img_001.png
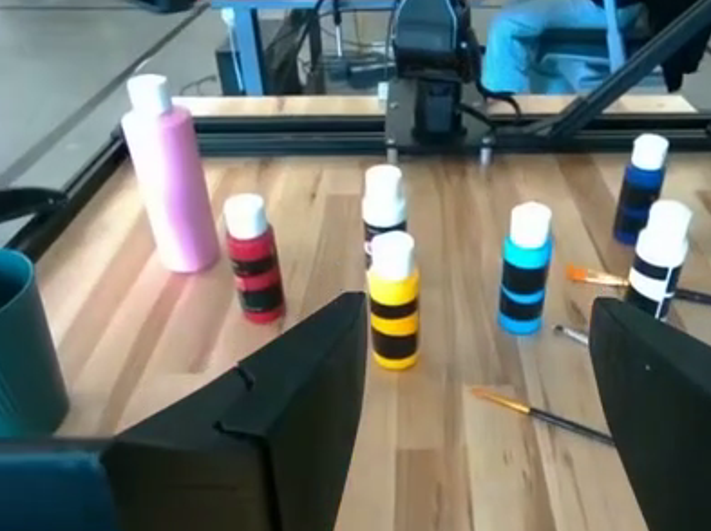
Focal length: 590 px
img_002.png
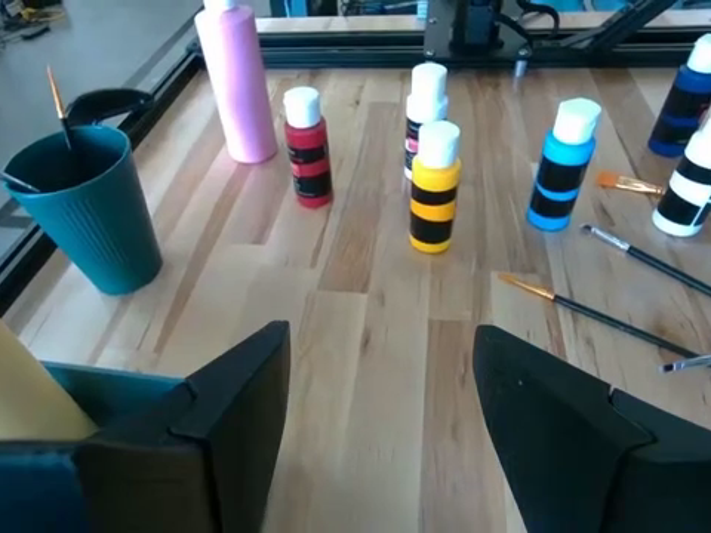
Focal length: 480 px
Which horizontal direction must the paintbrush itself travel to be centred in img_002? left
